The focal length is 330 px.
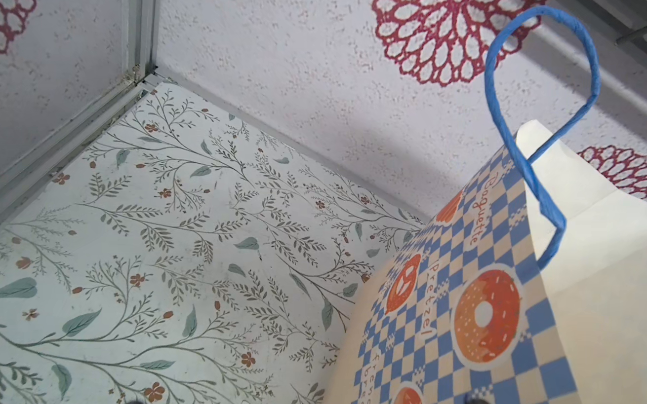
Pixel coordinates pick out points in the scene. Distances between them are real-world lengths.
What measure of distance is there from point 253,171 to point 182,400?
0.973 ft

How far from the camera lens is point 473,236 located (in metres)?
0.224

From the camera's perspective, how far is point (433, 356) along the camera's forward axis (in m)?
0.194

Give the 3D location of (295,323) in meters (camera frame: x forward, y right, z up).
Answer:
(0.378, -0.035, -0.134)

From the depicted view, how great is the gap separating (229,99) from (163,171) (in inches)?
8.30

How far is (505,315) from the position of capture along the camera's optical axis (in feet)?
0.526

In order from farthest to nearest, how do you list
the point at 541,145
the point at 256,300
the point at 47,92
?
the point at 47,92 > the point at 256,300 > the point at 541,145

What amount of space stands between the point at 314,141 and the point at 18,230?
1.394 ft

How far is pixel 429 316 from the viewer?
8.68 inches

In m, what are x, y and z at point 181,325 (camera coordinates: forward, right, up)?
(0.323, -0.145, -0.118)

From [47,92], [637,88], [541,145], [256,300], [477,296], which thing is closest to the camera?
[477,296]

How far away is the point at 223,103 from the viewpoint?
568mm

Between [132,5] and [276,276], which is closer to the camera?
[276,276]

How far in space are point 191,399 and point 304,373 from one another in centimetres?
11.7

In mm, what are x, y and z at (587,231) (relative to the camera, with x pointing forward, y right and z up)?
(293, 226, -25)

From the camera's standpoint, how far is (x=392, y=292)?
298 millimetres

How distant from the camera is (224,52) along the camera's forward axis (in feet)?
1.763

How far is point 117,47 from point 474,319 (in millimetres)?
566

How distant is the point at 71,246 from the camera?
0.322 meters

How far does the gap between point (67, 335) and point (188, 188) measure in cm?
20.3

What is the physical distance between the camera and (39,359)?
25.8cm

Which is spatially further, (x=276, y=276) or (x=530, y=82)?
(x=530, y=82)

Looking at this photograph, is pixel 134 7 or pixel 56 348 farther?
pixel 134 7
